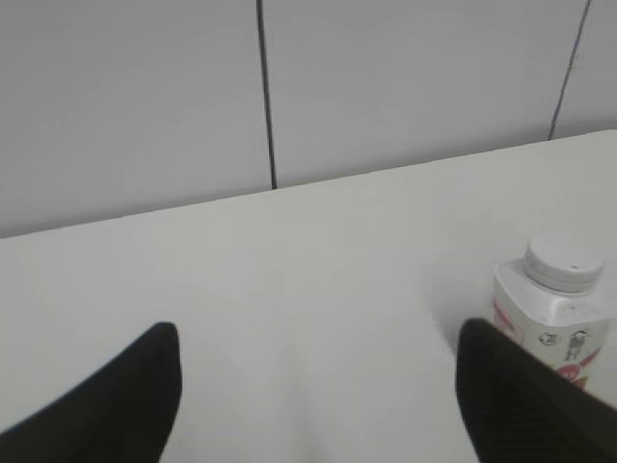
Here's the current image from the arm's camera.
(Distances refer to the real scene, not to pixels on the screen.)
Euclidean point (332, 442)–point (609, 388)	8 in
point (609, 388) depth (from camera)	13 in
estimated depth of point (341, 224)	20 in
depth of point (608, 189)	20 in
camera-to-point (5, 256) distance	19 in
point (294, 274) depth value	17 in
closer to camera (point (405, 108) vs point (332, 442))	Point (332, 442)
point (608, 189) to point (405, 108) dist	9 in
